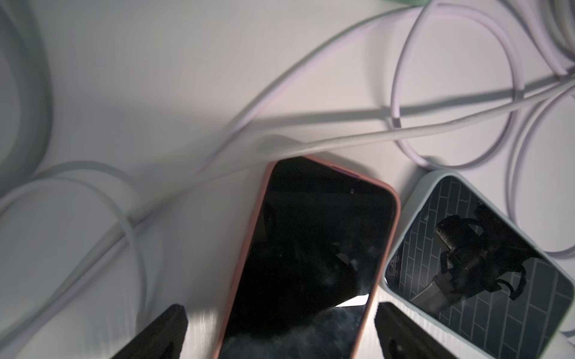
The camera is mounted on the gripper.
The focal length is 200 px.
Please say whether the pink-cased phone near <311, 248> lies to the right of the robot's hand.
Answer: yes
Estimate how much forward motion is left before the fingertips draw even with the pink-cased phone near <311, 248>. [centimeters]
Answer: 1.3
